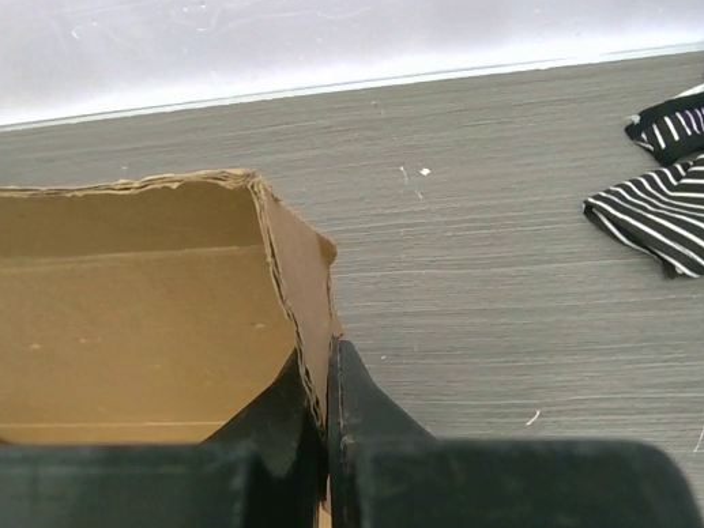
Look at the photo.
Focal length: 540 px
Check which of the point at (x=228, y=323) and the point at (x=130, y=86) is farther from the camera.
Answer: The more distant is the point at (x=130, y=86).
How much is the distance from the point at (x=229, y=369) to the point at (x=57, y=316)?
Answer: Straight line: 0.070 meters.
Report the depth value at the point at (x=213, y=291).
Answer: I'd estimate 0.175 meters.
For this image, determine the depth of the point at (x=57, y=316).
Answer: It's about 0.195 meters away.
